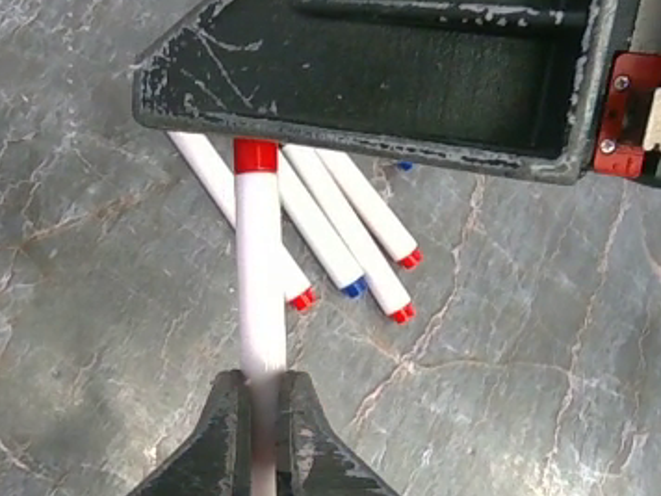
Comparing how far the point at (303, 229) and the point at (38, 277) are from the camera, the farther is the point at (303, 229).
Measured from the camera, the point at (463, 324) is 0.269 metres away.
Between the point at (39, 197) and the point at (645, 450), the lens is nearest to the point at (39, 197).
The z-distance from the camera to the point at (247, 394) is 0.128 metres.
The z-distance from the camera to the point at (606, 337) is 0.308 metres.
